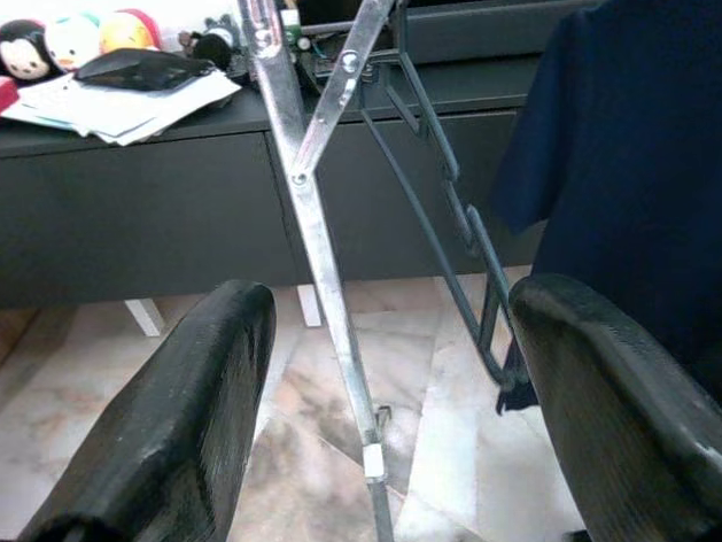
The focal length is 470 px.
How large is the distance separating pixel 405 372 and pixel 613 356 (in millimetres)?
973

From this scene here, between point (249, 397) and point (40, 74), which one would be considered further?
point (40, 74)

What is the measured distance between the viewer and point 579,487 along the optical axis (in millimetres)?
76

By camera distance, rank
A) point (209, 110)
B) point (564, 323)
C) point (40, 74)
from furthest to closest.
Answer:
1. point (40, 74)
2. point (209, 110)
3. point (564, 323)

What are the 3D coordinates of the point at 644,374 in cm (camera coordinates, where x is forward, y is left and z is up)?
(6.2, -3.8, -1.4)

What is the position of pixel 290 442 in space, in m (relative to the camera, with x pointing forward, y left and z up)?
(0.944, 0.140, -0.345)

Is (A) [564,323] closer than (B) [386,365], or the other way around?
(A) [564,323]

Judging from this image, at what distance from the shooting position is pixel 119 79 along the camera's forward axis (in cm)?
79.5

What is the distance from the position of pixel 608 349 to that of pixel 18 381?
145.0 centimetres

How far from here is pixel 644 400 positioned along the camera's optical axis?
0.060m

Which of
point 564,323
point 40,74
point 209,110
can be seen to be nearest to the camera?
point 564,323

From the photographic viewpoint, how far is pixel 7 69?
37.36 inches

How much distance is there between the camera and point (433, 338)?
1.069 m

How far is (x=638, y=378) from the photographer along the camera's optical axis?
0.062 m

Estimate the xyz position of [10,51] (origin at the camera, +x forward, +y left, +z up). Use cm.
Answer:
(91.4, 67.5, 42.4)

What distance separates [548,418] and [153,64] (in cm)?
92.5

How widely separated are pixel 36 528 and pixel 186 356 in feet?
0.082

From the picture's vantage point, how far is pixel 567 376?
0.077 meters

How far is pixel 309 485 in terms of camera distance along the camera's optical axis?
875mm

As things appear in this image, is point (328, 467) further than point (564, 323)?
Yes

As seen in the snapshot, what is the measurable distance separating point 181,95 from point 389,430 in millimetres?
719

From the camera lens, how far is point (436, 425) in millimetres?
919

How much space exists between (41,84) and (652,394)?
3.731 ft
